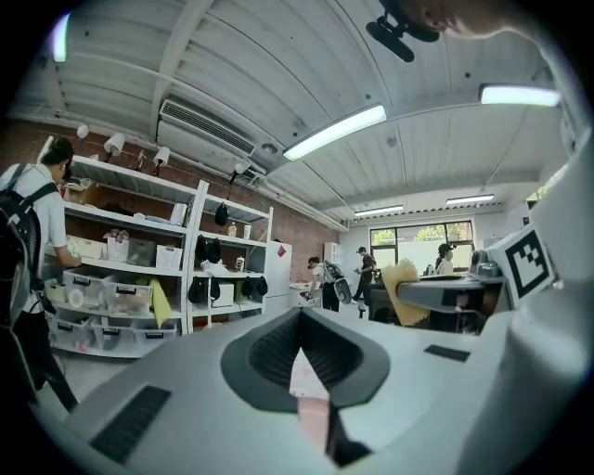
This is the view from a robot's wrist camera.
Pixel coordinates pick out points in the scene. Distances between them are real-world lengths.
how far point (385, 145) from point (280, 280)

2594 mm.

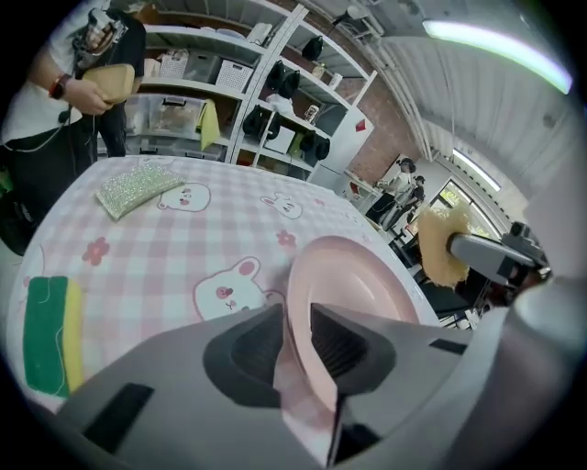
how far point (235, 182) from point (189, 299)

236 mm.

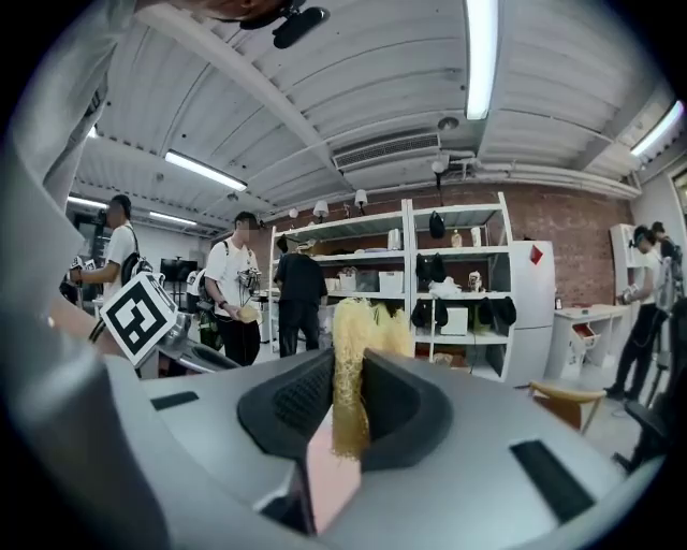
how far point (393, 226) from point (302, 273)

1227 mm.

